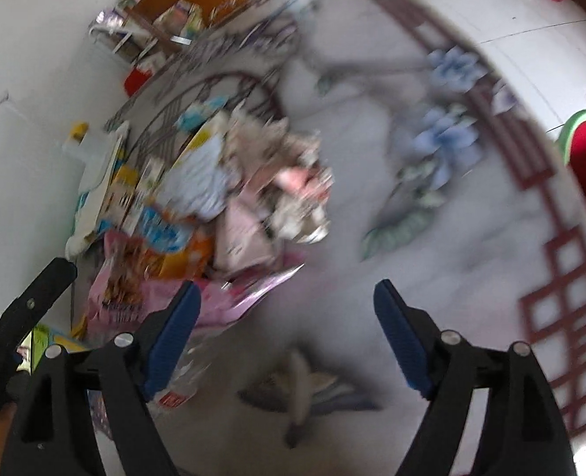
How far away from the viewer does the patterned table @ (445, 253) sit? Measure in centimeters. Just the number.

17.5

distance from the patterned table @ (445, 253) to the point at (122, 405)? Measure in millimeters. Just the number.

199

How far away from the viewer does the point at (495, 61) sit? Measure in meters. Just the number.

0.175

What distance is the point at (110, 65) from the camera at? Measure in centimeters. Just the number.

76.5

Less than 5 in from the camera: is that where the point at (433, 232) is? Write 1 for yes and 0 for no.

0

